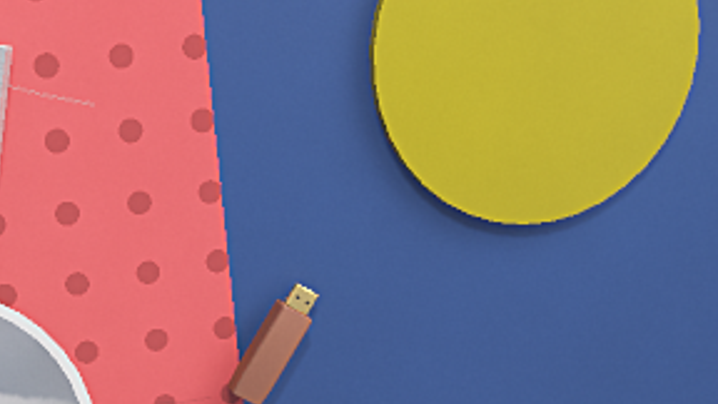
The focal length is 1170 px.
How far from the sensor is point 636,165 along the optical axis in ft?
1.25

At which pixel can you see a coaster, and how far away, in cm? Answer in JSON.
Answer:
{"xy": [534, 43], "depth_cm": 36.0}

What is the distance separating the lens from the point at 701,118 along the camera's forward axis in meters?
0.39

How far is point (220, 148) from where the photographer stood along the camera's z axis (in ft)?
1.10

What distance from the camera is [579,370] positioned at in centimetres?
39.2

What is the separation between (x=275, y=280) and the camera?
350 mm

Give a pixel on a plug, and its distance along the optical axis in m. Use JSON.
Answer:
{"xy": [272, 345], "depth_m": 0.345}
